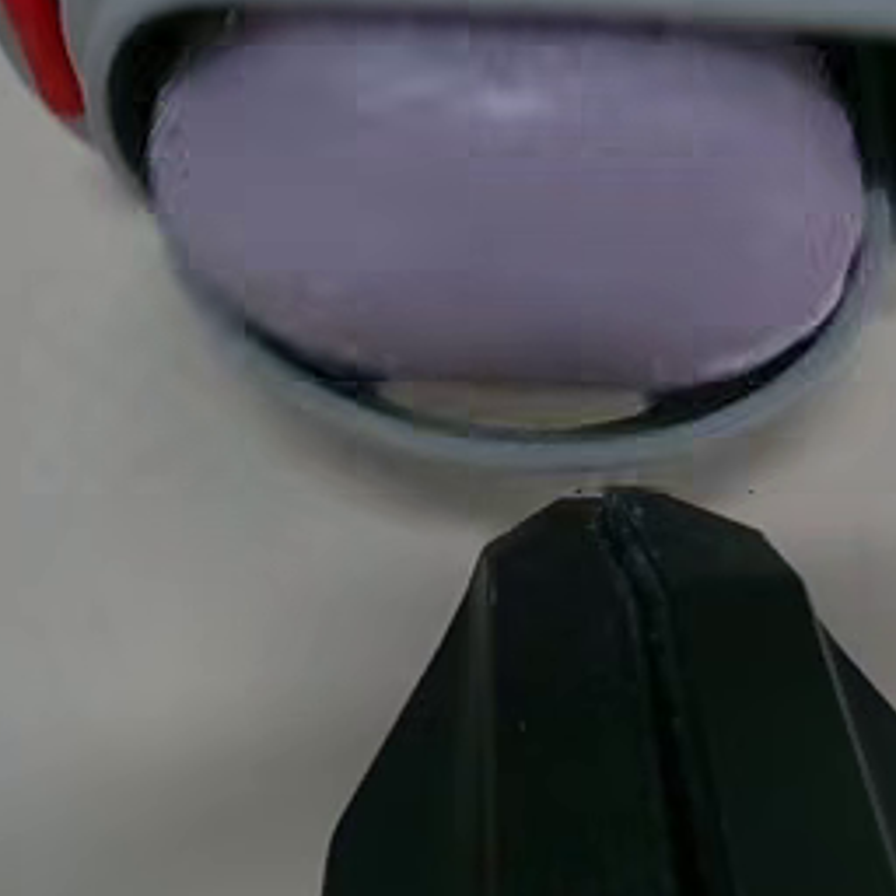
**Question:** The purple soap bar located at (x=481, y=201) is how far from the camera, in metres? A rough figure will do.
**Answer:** about 0.09 metres

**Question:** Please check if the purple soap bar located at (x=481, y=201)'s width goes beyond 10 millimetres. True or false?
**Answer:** true

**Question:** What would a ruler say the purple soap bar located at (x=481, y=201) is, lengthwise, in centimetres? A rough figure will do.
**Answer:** about 5 centimetres

